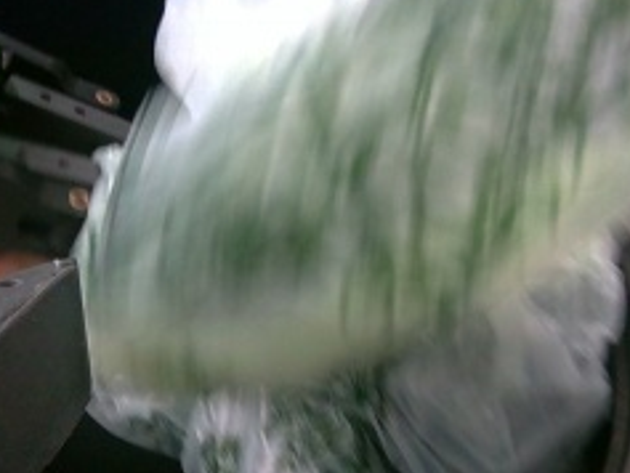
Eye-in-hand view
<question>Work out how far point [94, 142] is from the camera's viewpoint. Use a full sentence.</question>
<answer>By my estimate, point [94, 142] is 17.8 cm from the camera.</answer>
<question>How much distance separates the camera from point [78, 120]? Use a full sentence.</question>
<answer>The distance from the camera to point [78, 120] is 17.2 cm.</answer>
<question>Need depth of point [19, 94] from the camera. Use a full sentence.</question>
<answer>The camera sees point [19, 94] at a depth of 16.5 cm.</answer>
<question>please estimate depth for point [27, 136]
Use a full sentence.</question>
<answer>The camera sees point [27, 136] at a depth of 16.9 cm.</answer>
